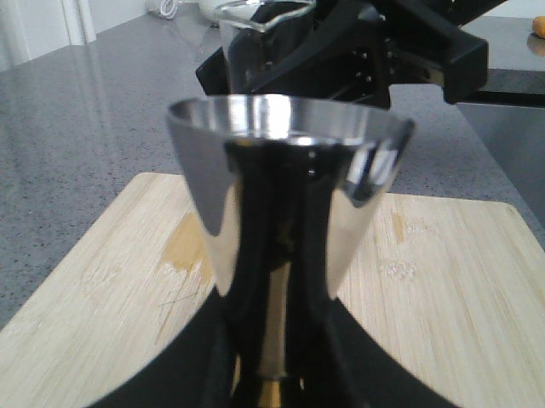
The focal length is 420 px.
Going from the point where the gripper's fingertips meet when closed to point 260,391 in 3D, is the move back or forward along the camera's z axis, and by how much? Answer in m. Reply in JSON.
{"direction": "back", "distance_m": 0.028}

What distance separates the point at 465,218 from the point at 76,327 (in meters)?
0.238

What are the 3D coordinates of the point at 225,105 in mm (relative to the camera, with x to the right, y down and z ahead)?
(-11, -18, 94)

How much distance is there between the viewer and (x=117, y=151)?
395 millimetres

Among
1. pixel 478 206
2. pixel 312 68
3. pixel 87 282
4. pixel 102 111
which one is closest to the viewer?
pixel 312 68

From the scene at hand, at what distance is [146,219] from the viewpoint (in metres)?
0.270

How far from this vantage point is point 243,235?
0.067 metres

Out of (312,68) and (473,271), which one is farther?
(473,271)

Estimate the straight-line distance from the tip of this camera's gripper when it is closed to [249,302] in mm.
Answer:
43

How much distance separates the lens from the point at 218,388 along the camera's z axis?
0.215 feet

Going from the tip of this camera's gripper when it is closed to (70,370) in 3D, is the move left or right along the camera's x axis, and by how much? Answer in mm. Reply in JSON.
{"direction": "left", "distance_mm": 84}

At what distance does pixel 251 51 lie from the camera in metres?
0.180

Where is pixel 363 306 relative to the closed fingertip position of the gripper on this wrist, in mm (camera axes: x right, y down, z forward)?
(46, 27, 95)

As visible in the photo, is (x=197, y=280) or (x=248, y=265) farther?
(x=197, y=280)

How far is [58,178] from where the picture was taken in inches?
13.72

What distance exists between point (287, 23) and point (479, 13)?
0.114 meters

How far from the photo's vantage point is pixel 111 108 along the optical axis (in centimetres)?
49.2

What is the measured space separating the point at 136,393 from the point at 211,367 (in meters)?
0.013

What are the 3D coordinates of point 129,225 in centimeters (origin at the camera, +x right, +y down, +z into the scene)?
(-9.0, 2.4, 26.4)

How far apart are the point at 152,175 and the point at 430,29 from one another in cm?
22.2

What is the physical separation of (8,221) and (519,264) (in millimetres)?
330

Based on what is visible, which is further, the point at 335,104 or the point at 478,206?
the point at 478,206

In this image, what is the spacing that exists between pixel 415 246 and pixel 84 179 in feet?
0.860

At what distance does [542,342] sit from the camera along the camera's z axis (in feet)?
0.639

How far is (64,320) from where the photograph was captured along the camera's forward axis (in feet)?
0.652

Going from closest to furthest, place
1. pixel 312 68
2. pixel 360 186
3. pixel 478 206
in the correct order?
pixel 360 186
pixel 312 68
pixel 478 206

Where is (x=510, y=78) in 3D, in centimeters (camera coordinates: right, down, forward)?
(39.4, -18.0, 70.4)
